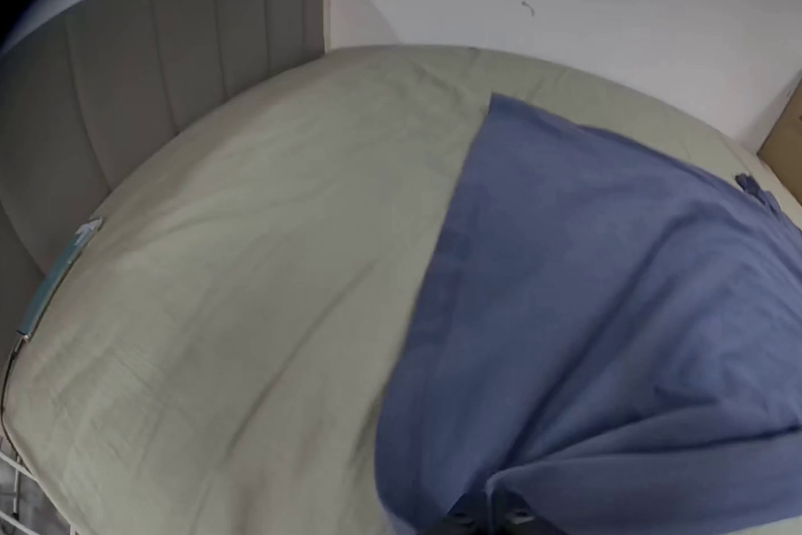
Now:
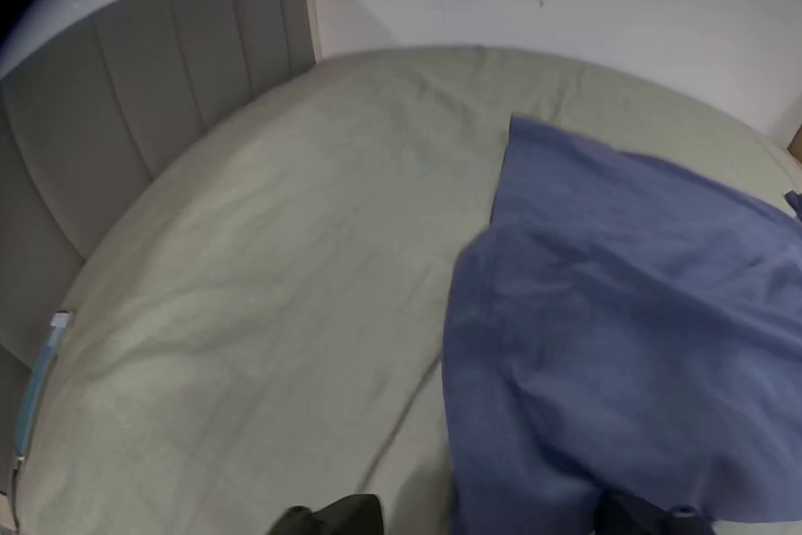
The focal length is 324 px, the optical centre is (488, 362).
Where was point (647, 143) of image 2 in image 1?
[605, 123]
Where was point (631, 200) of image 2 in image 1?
[578, 152]
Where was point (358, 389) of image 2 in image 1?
[363, 228]
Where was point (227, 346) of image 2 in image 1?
[264, 212]
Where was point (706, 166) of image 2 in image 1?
[657, 144]
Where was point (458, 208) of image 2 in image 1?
[443, 146]
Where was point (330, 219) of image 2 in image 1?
[349, 148]
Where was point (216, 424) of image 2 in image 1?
[248, 253]
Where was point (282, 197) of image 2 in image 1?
[310, 136]
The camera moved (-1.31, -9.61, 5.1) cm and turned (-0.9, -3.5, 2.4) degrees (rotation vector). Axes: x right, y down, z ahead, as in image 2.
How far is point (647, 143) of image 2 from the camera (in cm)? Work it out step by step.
Match in image 1: (605, 123)
Lens distortion: too large to triangulate
Estimated depth ≈ 29.9 cm
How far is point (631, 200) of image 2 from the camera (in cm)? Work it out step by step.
Match in image 1: (578, 152)
Lens distortion: too large to triangulate
Estimated depth ≈ 22.3 cm
